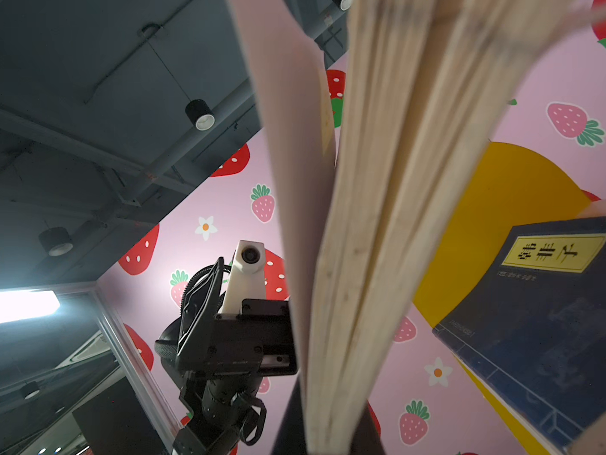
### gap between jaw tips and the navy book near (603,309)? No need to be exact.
6 in

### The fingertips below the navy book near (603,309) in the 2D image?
yes

